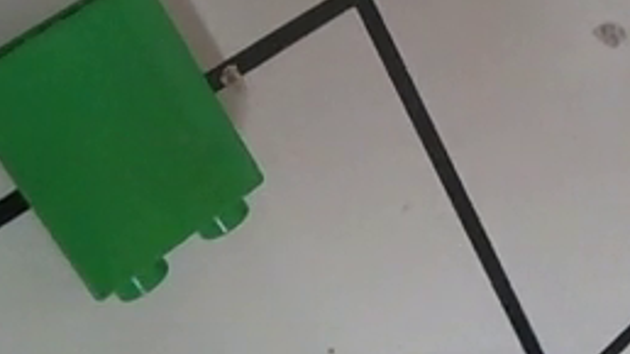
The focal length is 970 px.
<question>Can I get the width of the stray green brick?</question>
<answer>3.1 centimetres</answer>
